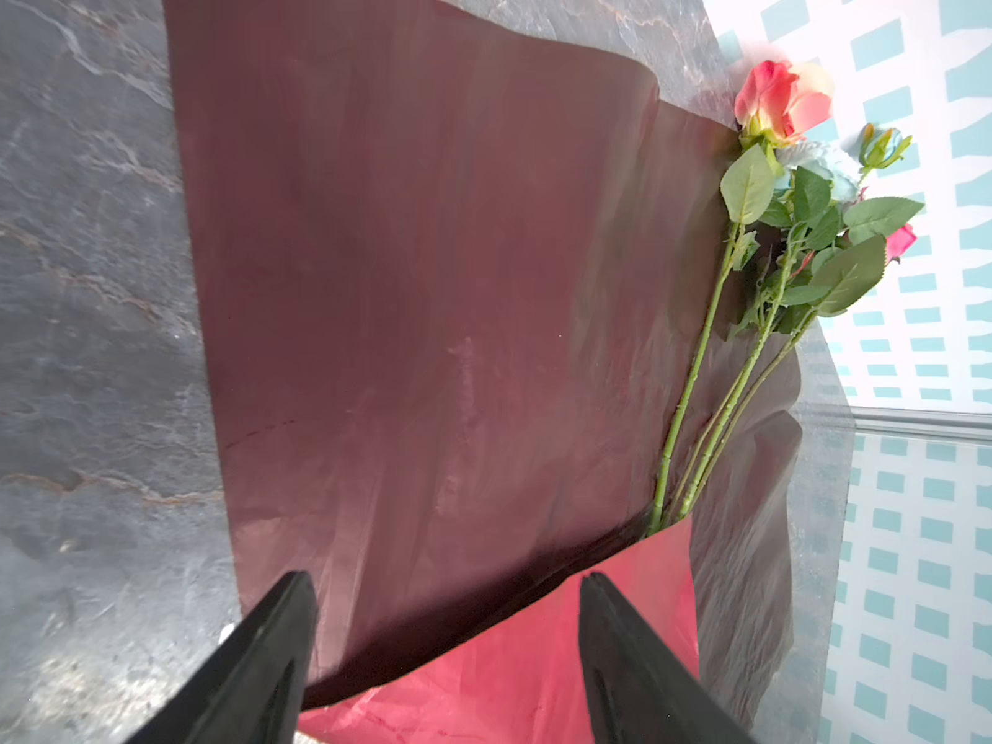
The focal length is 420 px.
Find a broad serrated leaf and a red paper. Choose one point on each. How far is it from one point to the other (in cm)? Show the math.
Broad serrated leaf: pixel (748, 181), depth ≈ 35.3 cm
Red paper: pixel (500, 690), depth ≈ 18.3 cm
Gap across the image ≈ 36.3 cm
Depth gap = 35.3 − 18.3 = 17.0 cm
Straight-line distance = √(gap across the image² + depth gap²) = √(36.3² + 17.0²) = 40.1 cm
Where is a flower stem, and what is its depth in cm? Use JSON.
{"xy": [736, 228], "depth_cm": 35.9}
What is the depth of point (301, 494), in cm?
15.1
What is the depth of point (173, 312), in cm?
12.8
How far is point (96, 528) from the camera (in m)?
0.117
